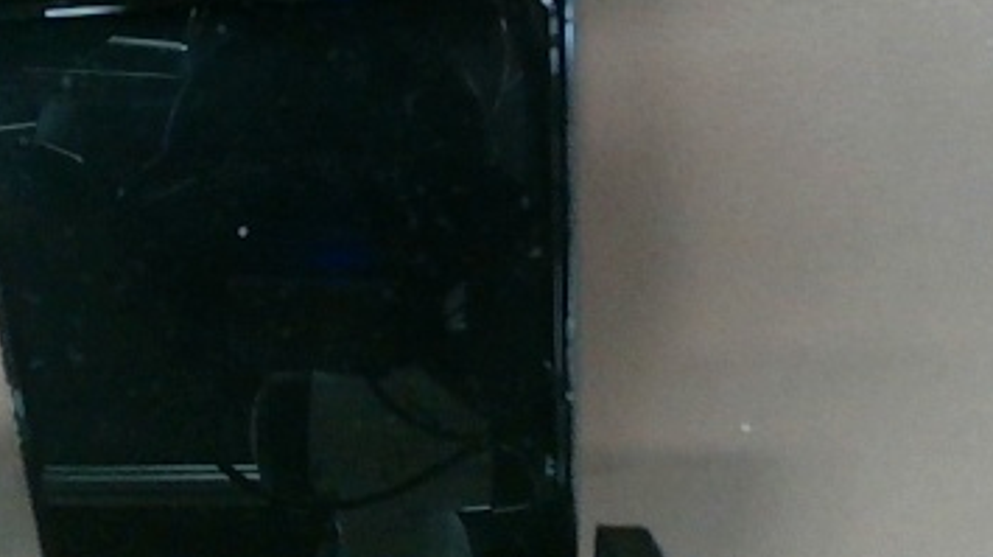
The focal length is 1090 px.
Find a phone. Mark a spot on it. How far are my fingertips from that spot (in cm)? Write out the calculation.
Where the fingertips would meet: pixel (285, 549), depth ≈ 16.4 cm
Phone: pixel (272, 186), depth ≈ 12.3 cm
Forward = object depth - fingertip depth = 12.3 - 16.4 = -4.1 cm
Right of the fingertips ≈ 0.1 cm
Down from the fingertips ≈ -5.6 cm
Straight-line distance = sqrt(forward^2 + right^2 + down^2) = sqrt((-4.1)^2 + 0.1^2 + (-5.6)^2) = 6.9 cm
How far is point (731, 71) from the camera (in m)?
0.132
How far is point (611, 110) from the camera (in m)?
0.134
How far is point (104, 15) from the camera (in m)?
0.117
